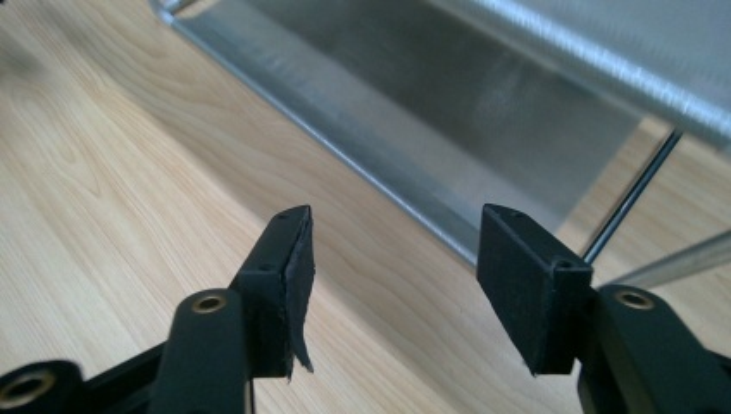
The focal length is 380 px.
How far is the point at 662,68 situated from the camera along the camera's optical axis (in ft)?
0.37

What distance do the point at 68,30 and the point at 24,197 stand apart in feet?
0.68

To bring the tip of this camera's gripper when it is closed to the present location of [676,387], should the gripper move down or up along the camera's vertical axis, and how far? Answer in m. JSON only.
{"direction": "down", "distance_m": 0.017}

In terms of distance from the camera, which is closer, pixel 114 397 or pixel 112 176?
pixel 114 397

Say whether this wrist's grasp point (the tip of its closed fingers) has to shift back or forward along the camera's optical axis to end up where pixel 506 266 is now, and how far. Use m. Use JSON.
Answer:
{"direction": "back", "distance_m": 0.023}

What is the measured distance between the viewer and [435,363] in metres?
0.25

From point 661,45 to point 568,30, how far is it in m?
0.03

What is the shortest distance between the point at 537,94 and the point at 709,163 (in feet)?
0.49

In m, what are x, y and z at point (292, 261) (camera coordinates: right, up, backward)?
(-0.015, -0.012, -0.079)

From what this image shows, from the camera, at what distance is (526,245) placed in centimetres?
8.1

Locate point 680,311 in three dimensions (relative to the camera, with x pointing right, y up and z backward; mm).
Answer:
(225, -75, -265)

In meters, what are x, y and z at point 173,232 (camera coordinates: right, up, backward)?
(-0.153, -0.020, -0.298)

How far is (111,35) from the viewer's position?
1.315ft

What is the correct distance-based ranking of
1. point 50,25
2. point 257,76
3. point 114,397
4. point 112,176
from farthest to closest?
1. point 50,25
2. point 257,76
3. point 112,176
4. point 114,397

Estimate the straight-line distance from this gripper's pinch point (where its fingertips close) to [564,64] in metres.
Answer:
0.08

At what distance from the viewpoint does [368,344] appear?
10.22 inches

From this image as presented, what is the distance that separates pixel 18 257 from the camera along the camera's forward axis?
0.29 m

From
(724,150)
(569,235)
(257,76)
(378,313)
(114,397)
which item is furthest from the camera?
(257,76)

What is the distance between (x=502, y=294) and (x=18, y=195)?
0.40 m

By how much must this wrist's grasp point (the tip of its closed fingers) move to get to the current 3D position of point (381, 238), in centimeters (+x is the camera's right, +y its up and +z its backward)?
(0.4, -1.9, -18.1)

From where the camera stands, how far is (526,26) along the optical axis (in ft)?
0.41

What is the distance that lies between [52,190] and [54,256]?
2.49 inches

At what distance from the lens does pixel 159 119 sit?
34.9 cm

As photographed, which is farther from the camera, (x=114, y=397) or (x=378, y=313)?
(x=378, y=313)

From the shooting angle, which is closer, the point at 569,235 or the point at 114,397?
the point at 114,397

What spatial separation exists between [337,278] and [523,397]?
0.485 ft

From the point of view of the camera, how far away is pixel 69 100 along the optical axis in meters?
0.36
